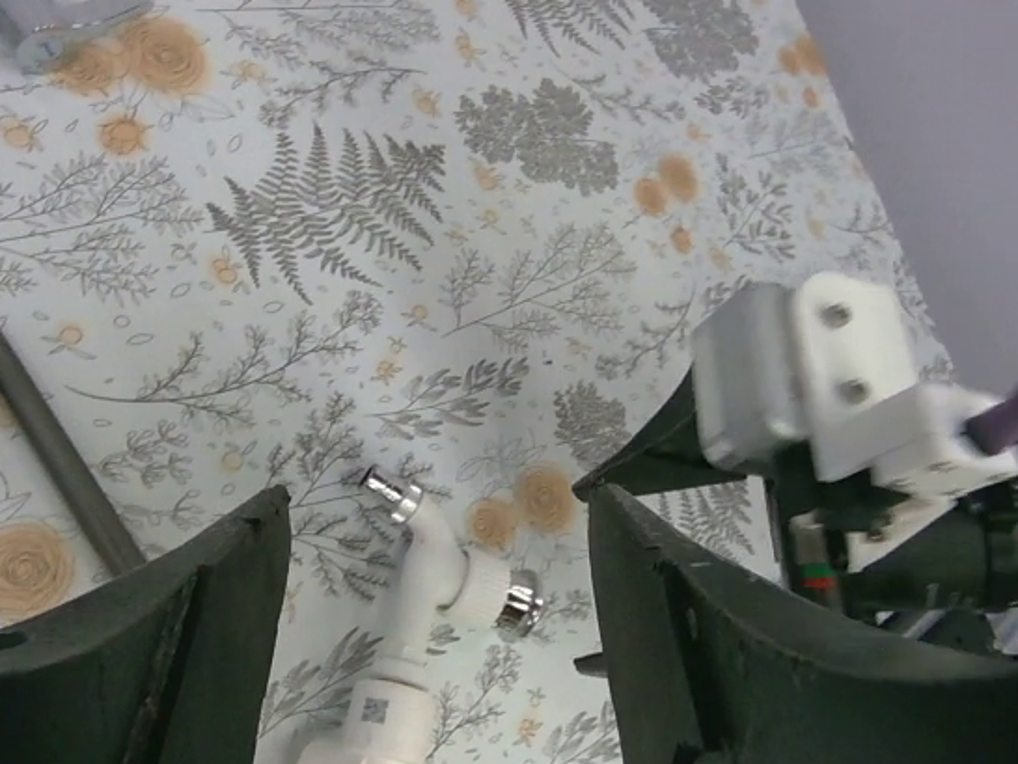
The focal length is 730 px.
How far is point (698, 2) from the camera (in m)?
0.625
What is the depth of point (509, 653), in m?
0.384
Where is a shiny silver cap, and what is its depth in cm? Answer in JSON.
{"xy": [522, 610], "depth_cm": 36.4}
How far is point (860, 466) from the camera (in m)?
0.148
